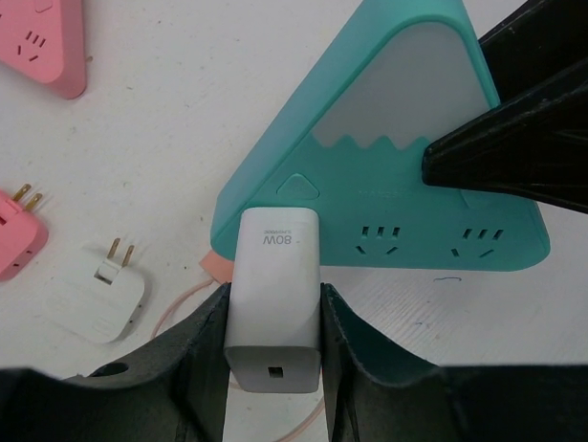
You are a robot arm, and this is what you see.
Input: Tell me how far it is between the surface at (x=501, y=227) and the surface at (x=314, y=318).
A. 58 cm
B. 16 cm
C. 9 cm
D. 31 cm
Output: C
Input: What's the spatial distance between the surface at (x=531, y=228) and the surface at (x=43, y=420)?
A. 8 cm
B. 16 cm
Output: B
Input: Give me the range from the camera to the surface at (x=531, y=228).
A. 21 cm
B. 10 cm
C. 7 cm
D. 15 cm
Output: D
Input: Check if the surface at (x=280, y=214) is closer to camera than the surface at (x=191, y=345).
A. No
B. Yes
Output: A
